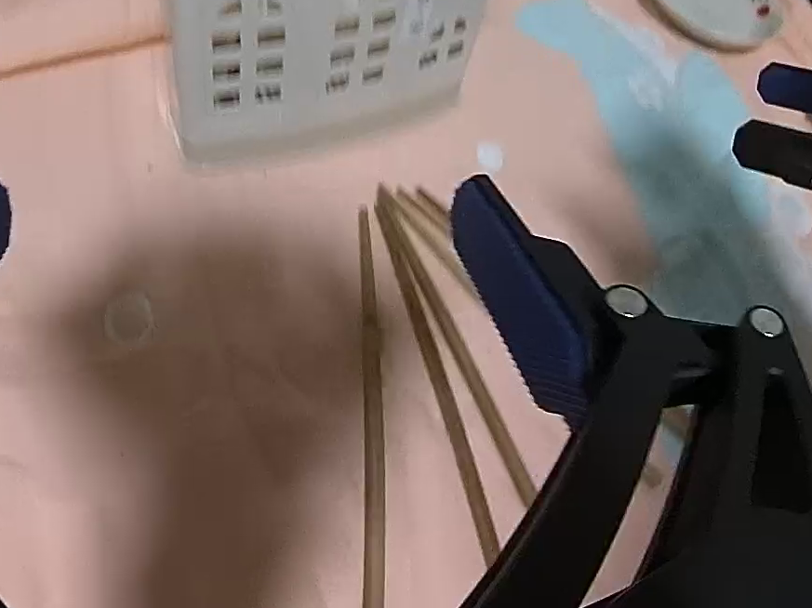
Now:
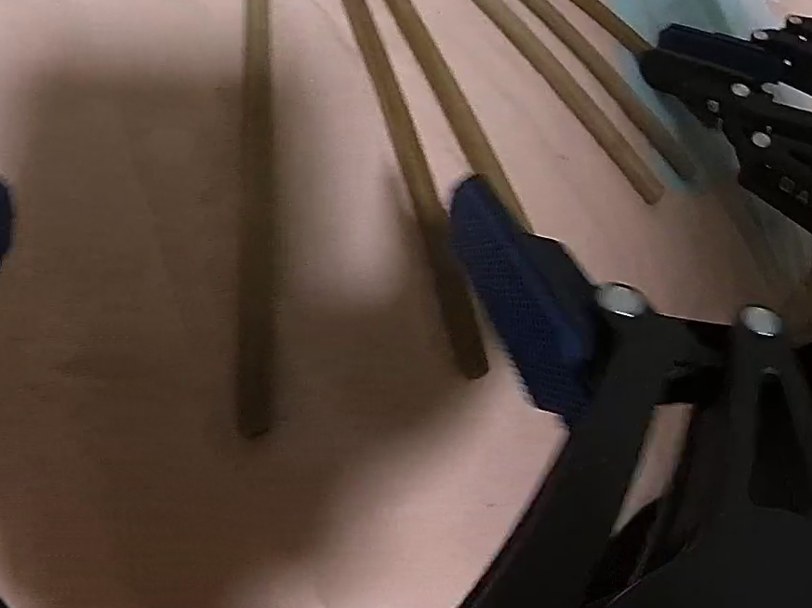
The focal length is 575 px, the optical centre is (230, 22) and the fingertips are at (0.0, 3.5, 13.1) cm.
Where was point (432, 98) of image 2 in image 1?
[499, 460]
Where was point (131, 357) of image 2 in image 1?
out of view
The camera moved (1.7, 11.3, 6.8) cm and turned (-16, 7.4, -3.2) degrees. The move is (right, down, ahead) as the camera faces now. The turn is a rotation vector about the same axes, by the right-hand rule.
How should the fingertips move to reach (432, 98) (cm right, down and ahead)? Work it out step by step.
Same point in image 1: (499, 460)
Lens distortion: too large to triangulate
Estimated depth ≈ 17.1 cm
Right of the camera ≈ 6.3 cm
Down from the camera ≈ 2.4 cm
From the fingertips = (right, down, depth) - fingertips = (6.3, 2.4, 17.1) - (0.0, 3.5, 13.1) = (6.3, -1.1, 4.0) cm
Between the fingers? no
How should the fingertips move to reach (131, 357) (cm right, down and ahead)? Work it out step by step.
Same point in image 1: out of view, so can't triangulate
Estimated depth ≈ 11.4 cm
Right of the camera ≈ -2.3 cm
Down from the camera ≈ 7.7 cm
From the fingertips = (right, down, depth) - fingertips = (-2.3, 7.7, 11.4) - (0.0, 3.5, 13.1) = (-2.3, 4.2, -1.7) cm
Between the fingers? no
